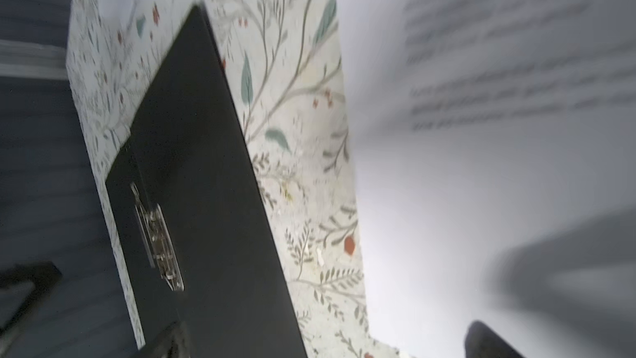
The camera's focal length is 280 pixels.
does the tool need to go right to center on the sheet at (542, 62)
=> Yes.
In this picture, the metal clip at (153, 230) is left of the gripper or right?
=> Horizontally, the metal clip at (153, 230) is offset from the gripper to the left.
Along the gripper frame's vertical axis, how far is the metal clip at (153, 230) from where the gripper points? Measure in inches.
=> The TCP, moving up or down in the tool frame to center on the metal clip at (153, 230), needs to go 4.8 in down.
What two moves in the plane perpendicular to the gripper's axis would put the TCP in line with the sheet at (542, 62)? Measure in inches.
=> The in-plane displacement from the gripper axis to the sheet at (542, 62) amounts to 2.7 in right and 3.1 in up.
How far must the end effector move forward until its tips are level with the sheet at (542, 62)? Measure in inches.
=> The approach-axis offset between the TCP and the sheet at (542, 62) is 1.2 in.
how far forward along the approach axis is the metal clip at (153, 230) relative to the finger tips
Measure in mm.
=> Measured along the approach axis, the fingertips are short of the metal clip at (153, 230) by 221 mm.
